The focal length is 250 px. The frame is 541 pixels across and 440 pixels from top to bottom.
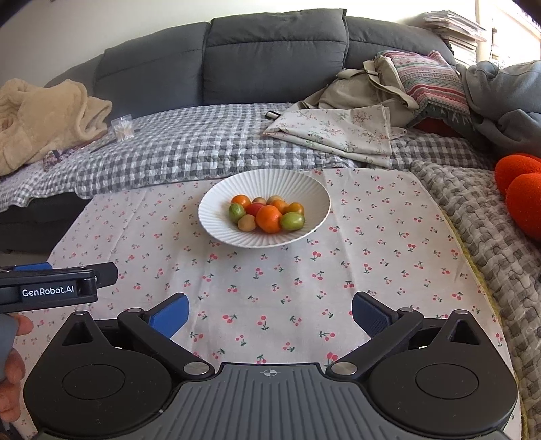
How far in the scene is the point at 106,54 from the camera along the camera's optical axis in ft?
2.83

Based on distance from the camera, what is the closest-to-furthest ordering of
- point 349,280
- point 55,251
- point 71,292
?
point 71,292
point 349,280
point 55,251

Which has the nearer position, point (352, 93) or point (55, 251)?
point (55, 251)

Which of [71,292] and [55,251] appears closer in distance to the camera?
[71,292]

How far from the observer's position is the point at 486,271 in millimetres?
275

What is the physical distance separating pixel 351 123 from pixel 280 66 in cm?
43.2

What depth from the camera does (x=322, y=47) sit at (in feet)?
2.54

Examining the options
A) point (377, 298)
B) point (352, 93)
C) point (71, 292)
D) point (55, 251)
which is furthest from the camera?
point (352, 93)

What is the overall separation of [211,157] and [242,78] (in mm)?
528

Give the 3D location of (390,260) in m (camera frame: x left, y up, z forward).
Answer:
(-0.176, -0.038, 0.345)

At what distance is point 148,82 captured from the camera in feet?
2.85

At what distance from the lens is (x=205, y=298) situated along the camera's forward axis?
0.32 m

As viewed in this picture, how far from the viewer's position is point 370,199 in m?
0.46

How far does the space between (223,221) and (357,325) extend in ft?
0.85

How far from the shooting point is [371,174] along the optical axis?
49.1 centimetres

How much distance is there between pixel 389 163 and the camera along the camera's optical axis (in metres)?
0.51

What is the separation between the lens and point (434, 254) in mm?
335

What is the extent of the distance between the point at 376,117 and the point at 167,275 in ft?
2.02

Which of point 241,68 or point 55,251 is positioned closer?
point 55,251

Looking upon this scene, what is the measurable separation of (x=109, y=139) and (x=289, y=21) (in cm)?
86.0

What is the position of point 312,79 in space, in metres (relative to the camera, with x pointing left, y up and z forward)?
(-0.157, 0.585, 0.815)

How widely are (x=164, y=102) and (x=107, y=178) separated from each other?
541mm

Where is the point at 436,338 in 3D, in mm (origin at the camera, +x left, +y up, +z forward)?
(-52, -33, 62)
